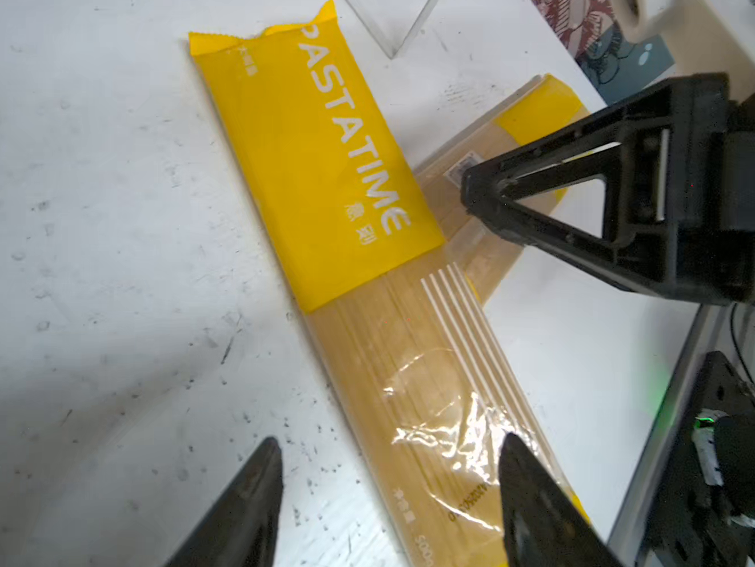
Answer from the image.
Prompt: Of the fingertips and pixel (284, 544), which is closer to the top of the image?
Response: the fingertips

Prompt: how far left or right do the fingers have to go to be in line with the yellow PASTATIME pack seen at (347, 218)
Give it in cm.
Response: 1.9 to the left

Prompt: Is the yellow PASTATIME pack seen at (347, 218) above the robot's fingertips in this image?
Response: yes

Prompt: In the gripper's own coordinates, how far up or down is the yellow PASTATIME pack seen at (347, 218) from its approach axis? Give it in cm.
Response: 0.5 up

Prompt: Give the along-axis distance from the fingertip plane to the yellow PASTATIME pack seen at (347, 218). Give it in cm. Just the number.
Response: 11.8

